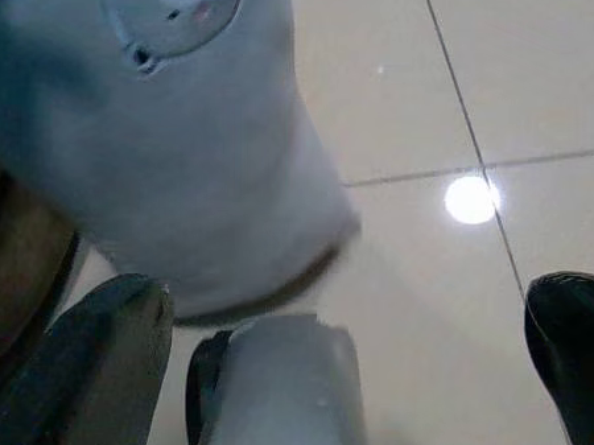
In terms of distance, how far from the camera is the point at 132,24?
0.966ft

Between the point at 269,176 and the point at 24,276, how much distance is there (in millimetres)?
304

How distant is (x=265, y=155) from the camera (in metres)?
0.417

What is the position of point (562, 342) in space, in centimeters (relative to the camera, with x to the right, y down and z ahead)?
(4.4, 2.0, 8.8)

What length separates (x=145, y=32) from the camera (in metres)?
0.301

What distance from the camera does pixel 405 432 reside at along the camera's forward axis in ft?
1.752

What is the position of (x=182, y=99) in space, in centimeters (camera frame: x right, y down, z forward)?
(-7.2, -7.7, 34.1)

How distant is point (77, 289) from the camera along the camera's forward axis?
25.20 inches

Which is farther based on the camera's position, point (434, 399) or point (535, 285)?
point (434, 399)

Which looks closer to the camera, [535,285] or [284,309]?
[535,285]

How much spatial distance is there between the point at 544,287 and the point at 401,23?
790mm

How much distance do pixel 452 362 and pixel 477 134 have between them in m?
0.309

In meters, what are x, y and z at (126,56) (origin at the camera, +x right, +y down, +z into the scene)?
(-0.095, -0.092, 0.304)

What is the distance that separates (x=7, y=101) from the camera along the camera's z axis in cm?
30.4

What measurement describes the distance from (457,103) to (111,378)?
0.727 m

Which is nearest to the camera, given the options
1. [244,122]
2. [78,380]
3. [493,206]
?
[78,380]

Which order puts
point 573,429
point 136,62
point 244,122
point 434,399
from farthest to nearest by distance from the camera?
1. point 434,399
2. point 244,122
3. point 136,62
4. point 573,429

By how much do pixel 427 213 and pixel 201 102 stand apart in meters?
0.383

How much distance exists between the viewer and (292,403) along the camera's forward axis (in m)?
0.181

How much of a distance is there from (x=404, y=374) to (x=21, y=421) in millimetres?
542

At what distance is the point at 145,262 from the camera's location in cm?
45.6

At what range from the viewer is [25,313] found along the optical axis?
581mm

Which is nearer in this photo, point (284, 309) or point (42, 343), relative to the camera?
point (42, 343)
